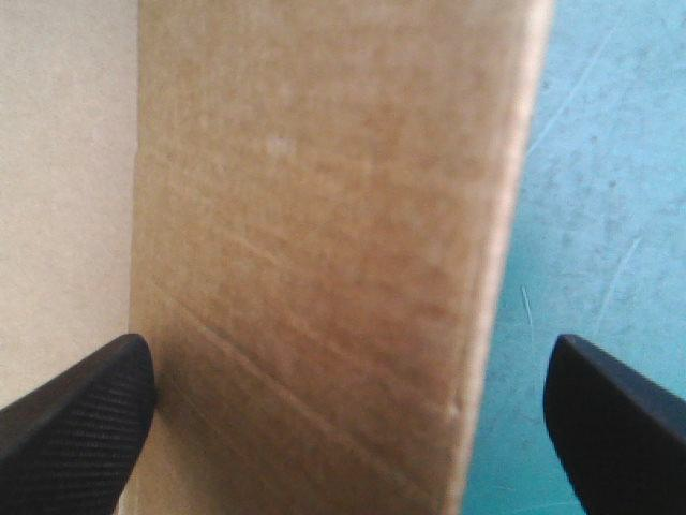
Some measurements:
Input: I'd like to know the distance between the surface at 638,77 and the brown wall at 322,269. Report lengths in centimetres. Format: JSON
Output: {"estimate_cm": 12.0}
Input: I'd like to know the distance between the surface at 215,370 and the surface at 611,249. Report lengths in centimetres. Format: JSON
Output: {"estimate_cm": 12.1}
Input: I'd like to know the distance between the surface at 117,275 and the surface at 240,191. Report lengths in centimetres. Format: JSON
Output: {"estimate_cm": 9.7}
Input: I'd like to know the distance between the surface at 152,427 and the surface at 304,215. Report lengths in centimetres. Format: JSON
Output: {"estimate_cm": 9.0}
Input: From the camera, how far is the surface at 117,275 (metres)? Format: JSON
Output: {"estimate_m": 0.175}
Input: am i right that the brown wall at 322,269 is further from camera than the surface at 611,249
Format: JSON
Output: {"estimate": false}
